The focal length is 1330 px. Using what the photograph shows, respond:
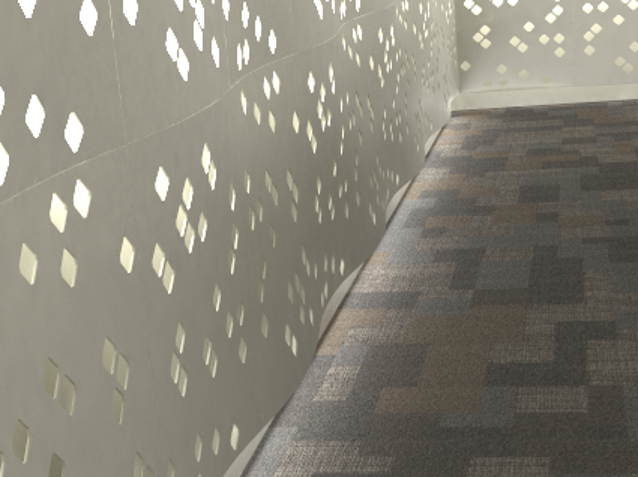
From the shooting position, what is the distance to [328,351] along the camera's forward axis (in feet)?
10.9

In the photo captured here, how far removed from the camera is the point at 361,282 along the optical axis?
393 cm

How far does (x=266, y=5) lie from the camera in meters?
2.76

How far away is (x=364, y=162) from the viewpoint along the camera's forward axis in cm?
383

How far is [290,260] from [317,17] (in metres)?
0.67

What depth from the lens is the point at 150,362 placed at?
189 cm

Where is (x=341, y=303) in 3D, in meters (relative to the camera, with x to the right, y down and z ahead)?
(0.06, 0.18, 3.73)

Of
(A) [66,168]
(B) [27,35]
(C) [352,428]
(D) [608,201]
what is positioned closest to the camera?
(B) [27,35]

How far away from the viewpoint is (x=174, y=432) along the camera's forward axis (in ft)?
6.58

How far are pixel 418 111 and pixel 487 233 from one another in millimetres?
887

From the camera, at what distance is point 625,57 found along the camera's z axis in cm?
689

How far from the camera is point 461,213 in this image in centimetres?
472

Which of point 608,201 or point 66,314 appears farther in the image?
point 608,201

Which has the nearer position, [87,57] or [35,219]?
[35,219]

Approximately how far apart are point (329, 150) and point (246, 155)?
801 millimetres

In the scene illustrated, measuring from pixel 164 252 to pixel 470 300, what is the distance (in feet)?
5.95

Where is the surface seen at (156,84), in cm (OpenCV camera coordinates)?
(-24, -22, 193)

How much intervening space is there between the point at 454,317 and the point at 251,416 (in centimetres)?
115

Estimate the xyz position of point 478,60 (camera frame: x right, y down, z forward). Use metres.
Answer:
(0.83, -0.93, 7.04)

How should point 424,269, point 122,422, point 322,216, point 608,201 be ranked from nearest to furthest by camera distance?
1. point 122,422
2. point 322,216
3. point 424,269
4. point 608,201

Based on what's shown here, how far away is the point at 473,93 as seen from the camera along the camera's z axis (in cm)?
722

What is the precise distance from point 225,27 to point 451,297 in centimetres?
151
